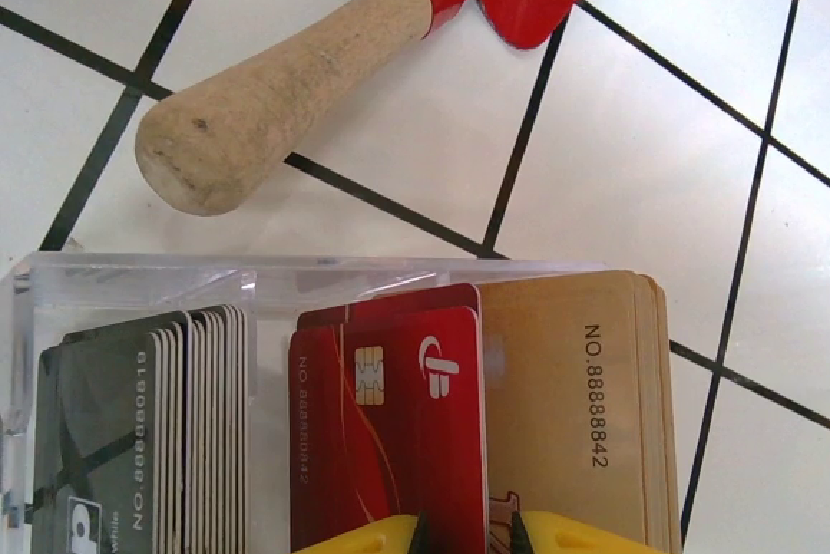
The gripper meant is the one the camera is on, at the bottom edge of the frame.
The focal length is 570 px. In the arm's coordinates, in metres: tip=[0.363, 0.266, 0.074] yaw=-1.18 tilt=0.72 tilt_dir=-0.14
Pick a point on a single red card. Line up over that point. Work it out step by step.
Single red card: pixel (387, 415)
Where the gripper would land: (470, 543)
Offset right in the picture: about -0.013 m
Offset up in the picture: about 0.021 m
Picture right, in the arm's axes = (cos(yaw), sin(yaw)) = (cos(-1.18), sin(-1.18)) = (0.381, -0.925)
Picture up, in the arm's axes = (-sin(yaw), cos(yaw)) = (0.925, 0.381)
Move = offset right * picture right + offset up * picture up = -0.013 * (0.381, -0.925) + 0.021 * (0.925, 0.381) = (0.014, 0.020) m
Goal = tip + move = (0.363, 0.266) + (0.014, 0.020) = (0.377, 0.286) m
Distance to move = sqrt(0.014^2 + 0.020^2) = 0.024 m
Lined up to begin with (within 0.02 m)? 0.024 >= 0.02, so no
